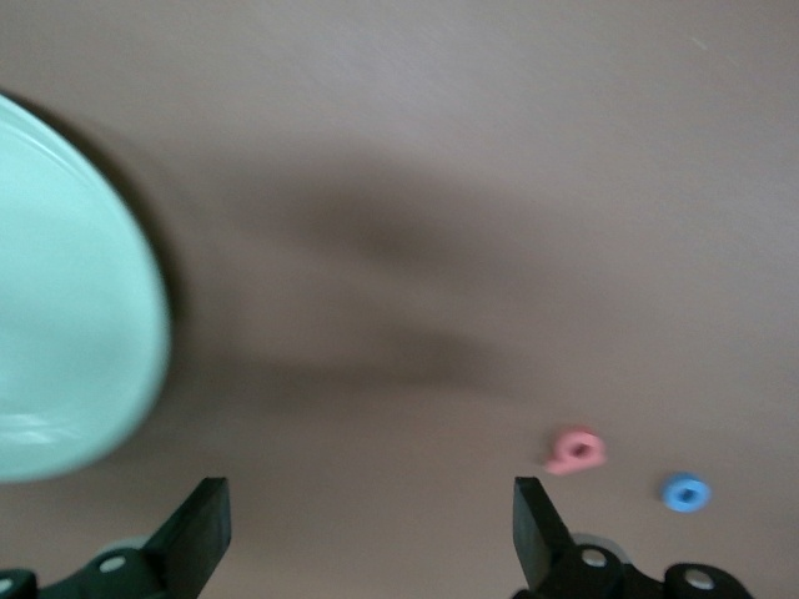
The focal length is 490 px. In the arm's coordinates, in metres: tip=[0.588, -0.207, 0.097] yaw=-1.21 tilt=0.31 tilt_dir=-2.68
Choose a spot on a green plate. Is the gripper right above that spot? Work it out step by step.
Green plate: pixel (84, 312)
Going straight down, the gripper lands at: (377, 347)
Error right in the image ≈ -0.144 m
Error up in the image ≈ 0.028 m
Image right, in the arm's axes = (cos(yaw), sin(yaw)) = (cos(-1.21), sin(-1.21)) = (0.353, -0.936)
Image up, in the arm's axes = (-sin(yaw), cos(yaw)) = (0.936, 0.353)
Move = error right × image right + error up × image up = -0.144 × (0.353, -0.936) + 0.028 × (0.936, 0.353) = (-0.025, 0.145) m
New position = tip + move = (0.588, -0.207) + (-0.025, 0.145) = (0.563, -0.062) m
Distance to move = √((-0.025)² + 0.145²) = 0.147 m
Lined up (within 0.02 m)? 0.147 ≥ 0.02, so no
